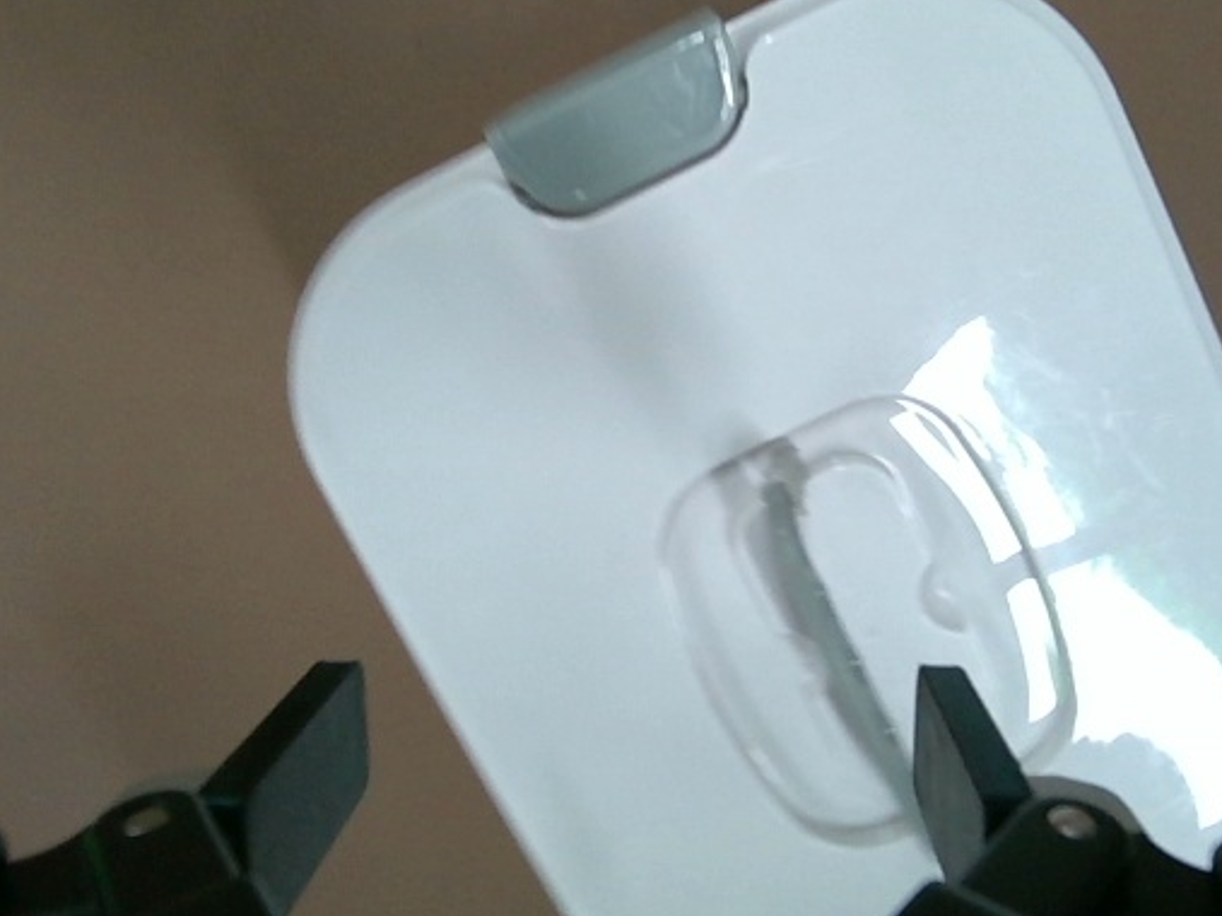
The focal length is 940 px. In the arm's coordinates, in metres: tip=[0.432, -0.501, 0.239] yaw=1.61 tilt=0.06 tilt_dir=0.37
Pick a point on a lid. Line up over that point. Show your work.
Lid: pixel (695, 447)
Going straight down, the gripper lands at: (655, 543)
Offset right in the image ≈ 0.011 m
Offset up in the image ≈ 0.027 m
Image right, in the arm's axes = (cos(yaw), sin(yaw)) = (cos(1.61), sin(1.61)) = (-0.039, 0.999)
Image up, in the arm's axes = (-sin(yaw), cos(yaw)) = (-0.999, -0.039)
Move = offset right × image right + offset up × image up = 0.011 × (-0.039, 0.999) + 0.027 × (-0.999, -0.039) = (-0.027, 0.010) m
New position = tip + move = (0.432, -0.501) + (-0.027, 0.010) = (0.405, -0.491) m
Distance to move = √((-0.027)² + 0.010²) = 0.029 m
Lined up already (within 0.02 m)? 0.029 ≥ 0.02, so no
